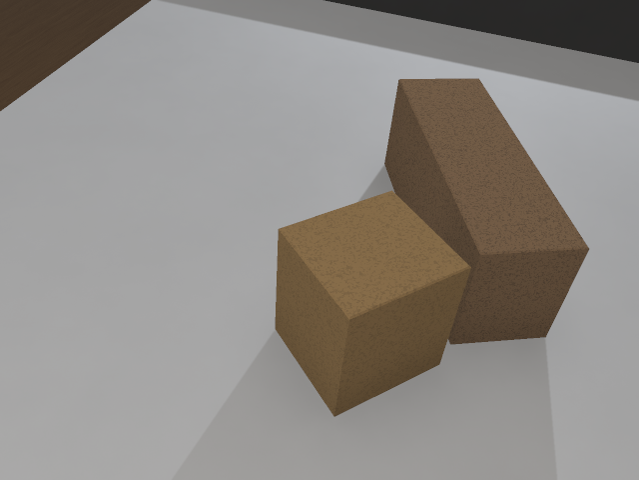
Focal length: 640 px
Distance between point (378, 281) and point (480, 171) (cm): 11.8
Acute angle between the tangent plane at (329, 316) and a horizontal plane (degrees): 90
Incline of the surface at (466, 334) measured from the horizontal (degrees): 90
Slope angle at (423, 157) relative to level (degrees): 90
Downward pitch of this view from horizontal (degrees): 43
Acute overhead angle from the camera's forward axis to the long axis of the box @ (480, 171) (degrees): 12
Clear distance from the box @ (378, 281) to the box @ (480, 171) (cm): 1.5
